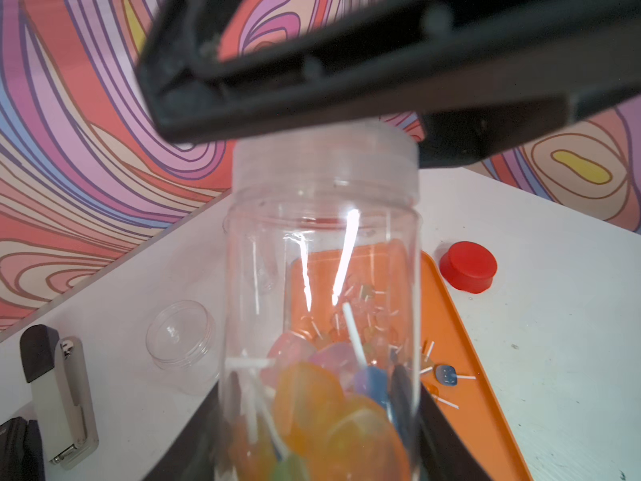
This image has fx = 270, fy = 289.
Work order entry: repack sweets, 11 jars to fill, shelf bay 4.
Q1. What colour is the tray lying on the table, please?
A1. Orange

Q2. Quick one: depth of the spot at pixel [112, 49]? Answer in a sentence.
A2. It's roughly 34.3 cm from the lens.

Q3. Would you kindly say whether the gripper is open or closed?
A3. The gripper's jaws are open, with a clear container between them.

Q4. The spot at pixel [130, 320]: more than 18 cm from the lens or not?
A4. yes

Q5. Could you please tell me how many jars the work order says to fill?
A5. 11 jars

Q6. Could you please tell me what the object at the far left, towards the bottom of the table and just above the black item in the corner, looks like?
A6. It looks like a small grey and black stapler.

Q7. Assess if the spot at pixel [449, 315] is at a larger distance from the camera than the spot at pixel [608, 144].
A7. no

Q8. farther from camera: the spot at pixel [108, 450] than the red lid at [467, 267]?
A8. no

